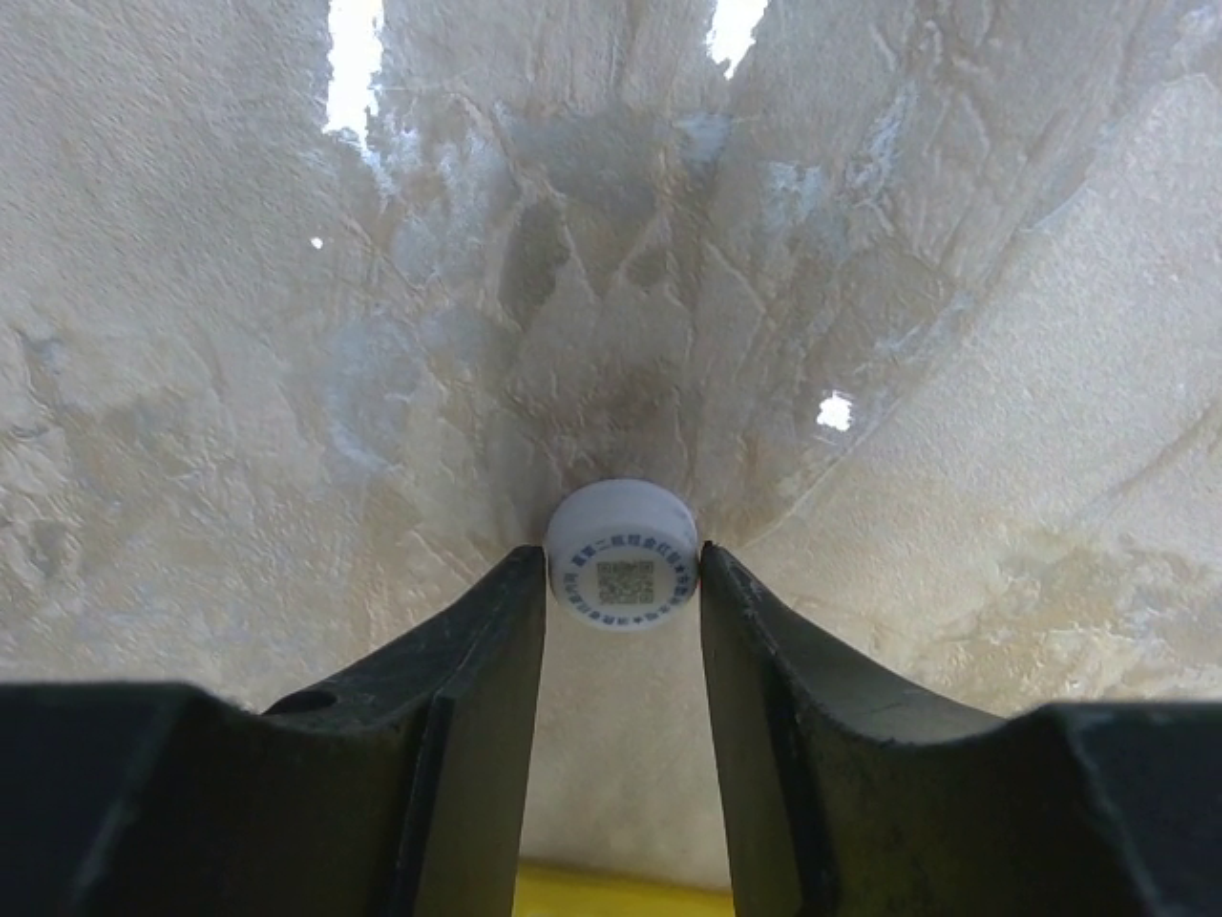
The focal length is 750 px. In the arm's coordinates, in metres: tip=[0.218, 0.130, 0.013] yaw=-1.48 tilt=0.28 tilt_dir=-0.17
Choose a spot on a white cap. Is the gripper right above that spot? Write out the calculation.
White cap: at (621, 545)
Going straight down, the gripper lands at: (619, 560)
Error right in the picture: about 0.001 m
Error up in the picture: about 0.008 m
Picture right, in the arm's axes = (cos(yaw), sin(yaw)) = (cos(-1.48), sin(-1.48)) = (0.091, -0.996)
Picture up, in the arm's axes = (-sin(yaw), cos(yaw)) = (0.996, 0.091)
Move = error right * picture right + error up * picture up = 0.001 * (0.091, -0.996) + 0.008 * (0.996, 0.091) = (0.008, 0.000) m
New position = tip + move = (0.218, 0.130) + (0.008, 0.000) = (0.226, 0.130) m
Length of the move = sqrt(0.008^2 + 0.000^2) = 0.008 m
Lined up (within 0.02 m)? 0.008 < 0.02, so yes
